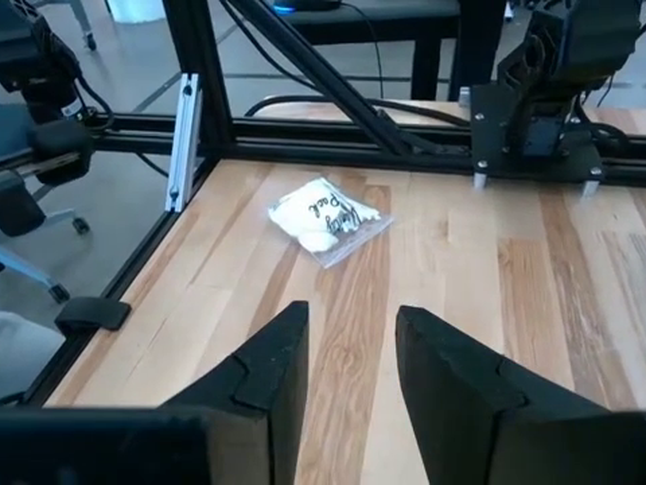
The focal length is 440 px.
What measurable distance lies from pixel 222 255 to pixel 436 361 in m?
0.357

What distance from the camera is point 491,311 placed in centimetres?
34.9

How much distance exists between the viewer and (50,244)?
1.803 metres

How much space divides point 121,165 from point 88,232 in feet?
1.789

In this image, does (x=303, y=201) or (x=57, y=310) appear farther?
(x=57, y=310)

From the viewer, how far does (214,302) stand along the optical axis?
373mm

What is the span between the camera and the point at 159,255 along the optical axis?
421mm

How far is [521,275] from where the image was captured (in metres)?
0.375

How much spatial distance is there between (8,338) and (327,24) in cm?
76.1

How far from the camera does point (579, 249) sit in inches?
15.49

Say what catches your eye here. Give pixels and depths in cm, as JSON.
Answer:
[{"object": "white packet", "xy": [329, 216], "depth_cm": 41.3}]

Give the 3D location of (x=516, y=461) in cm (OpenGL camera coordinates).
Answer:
(2.5, -2.8, -5.6)

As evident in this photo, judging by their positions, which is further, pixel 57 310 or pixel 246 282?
pixel 57 310

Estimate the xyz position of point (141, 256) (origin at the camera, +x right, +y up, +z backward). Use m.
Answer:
(-0.176, -0.014, -0.420)

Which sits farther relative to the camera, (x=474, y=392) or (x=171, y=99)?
(x=171, y=99)

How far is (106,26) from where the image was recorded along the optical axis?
402.3 centimetres

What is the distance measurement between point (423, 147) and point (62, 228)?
187.9 centimetres

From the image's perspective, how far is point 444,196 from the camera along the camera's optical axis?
46.3 cm
